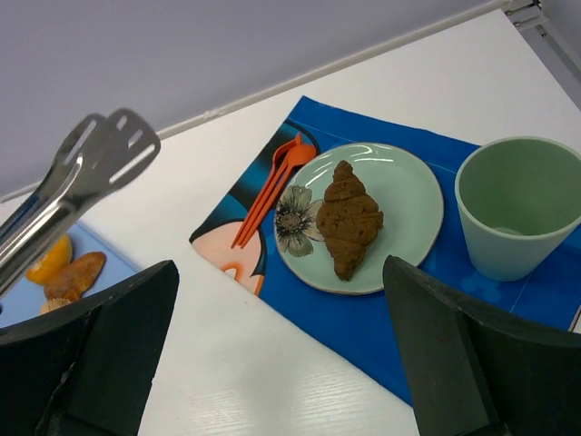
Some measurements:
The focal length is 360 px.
[request] does the blue placemat at (351, 324) fall within 55 centimeters of gripper tips
Answer yes or no.
[reply] yes
[request] what's the side-to-side gap from the fingers to the pale green plate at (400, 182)
Report lengths in centimetres.
[reply] right by 13.4
[request] Teleop check — nudging the hand 45 centimeters forward, would it still be short of the pale green plate? Answer yes or no.
[reply] no
[request] Does the green cup appear on the left or right relative to the tool tip?
[reply] right
[request] How far should the end effector advance along its axis to be level with the green cup (centimetres)?
[reply] 13.7
